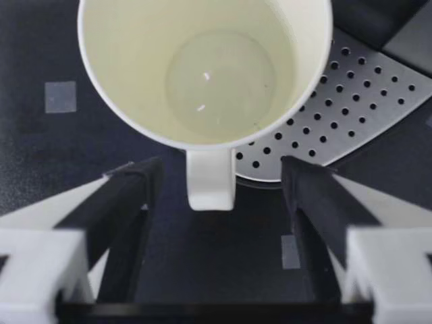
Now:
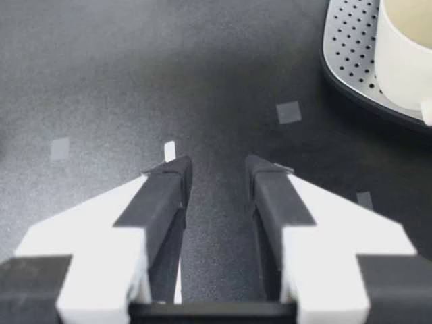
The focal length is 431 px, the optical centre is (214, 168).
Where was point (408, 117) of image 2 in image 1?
hidden
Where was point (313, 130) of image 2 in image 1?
[88, 131]
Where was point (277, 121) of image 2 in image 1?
[42, 108]
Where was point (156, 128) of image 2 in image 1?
out of view
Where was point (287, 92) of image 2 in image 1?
[62, 65]
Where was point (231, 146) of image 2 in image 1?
out of view
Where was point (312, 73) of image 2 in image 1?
hidden
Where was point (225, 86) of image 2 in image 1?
out of view
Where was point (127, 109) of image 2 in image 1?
out of view
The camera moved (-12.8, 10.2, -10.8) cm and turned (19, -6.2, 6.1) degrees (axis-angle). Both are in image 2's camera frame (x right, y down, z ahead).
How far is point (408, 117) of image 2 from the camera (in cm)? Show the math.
Same point in image 1: hidden, so can't triangulate
Estimated depth ≈ 31.7 cm
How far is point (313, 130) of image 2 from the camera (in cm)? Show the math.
Same point in image 1: (88, 131)
Lens distortion: small
Corrected for the turn = (88, 131) rotated by (-19, 6.2, -6.1) degrees = (139, 287)
Parallax in x = 139 − 313 = -174 px
Pixels from centre = 139 − 214 = -75 px
Depth = (focal length × move right − pixels from centre × move ahead) / parallax = (431 × (-12.8) − (-75) × (-10.8)) / (-174) = (-5516.8 − 810) / (-174) = -6326.8 / (-174) = 36.4 cm
